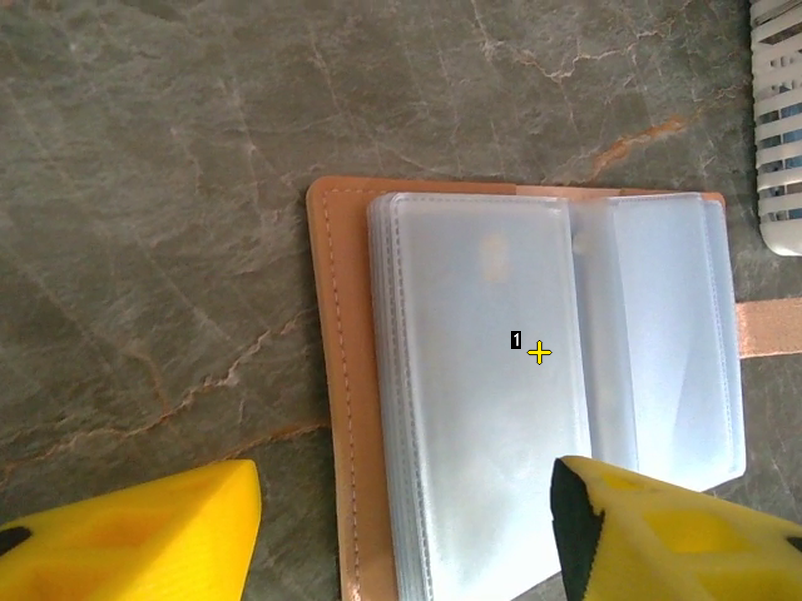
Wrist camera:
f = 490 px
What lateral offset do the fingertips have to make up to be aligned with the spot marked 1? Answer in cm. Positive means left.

-3.5

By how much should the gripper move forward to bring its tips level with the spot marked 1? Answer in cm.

3.8

